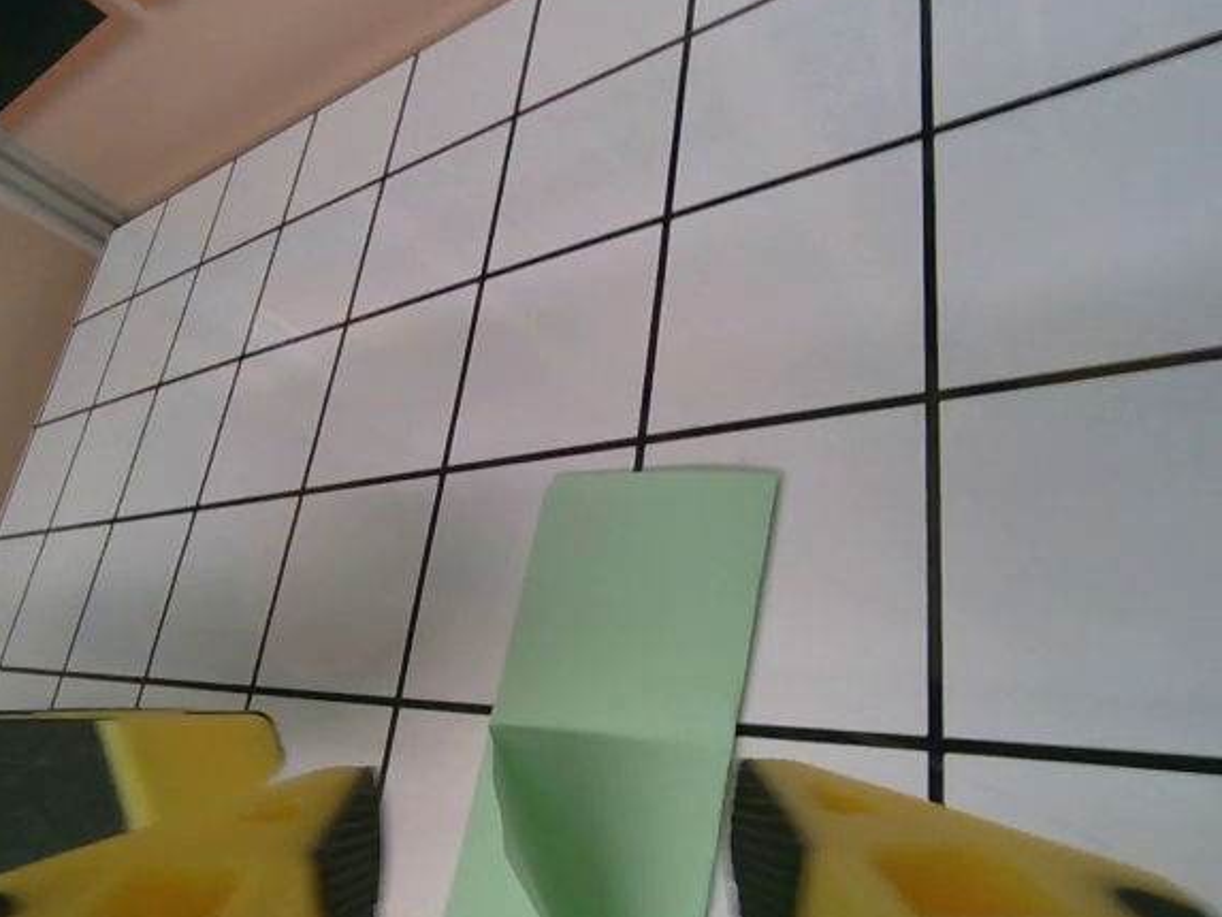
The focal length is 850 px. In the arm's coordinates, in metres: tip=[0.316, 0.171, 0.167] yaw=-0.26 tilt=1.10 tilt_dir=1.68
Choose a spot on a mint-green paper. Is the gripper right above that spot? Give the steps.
Mint-green paper: pixel (579, 894)
Where the gripper would land: (936, 893)
Offset right in the picture ≈ -0.105 m
Offset up in the picture ≈ 0.005 m
Picture right, in the arm's axes = (cos(yaw), sin(yaw)) = (cos(-0.26), sin(-0.26)) = (0.966, -0.257)
Picture up, in the arm's axes = (-sin(yaw), cos(yaw)) = (0.257, 0.966)
Move = offset right × picture right + offset up × picture up = -0.105 × (0.966, -0.257) + 0.005 × (0.257, 0.966) = (-0.100, 0.032) m
New position = tip + move = (0.316, 0.171) + (-0.100, 0.032) = (0.216, 0.203) m
Length of the move = √((-0.100)² + 0.032²) = 0.105 m
Lined up (within 0.02 m)? 0.105 ≥ 0.02, so no
